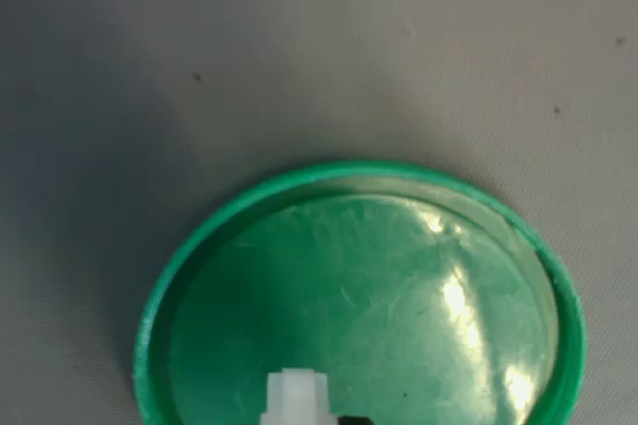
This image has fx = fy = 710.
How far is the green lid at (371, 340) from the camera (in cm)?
14.1
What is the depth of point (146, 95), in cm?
12.6
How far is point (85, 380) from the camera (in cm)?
14.9
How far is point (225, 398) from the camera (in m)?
0.149
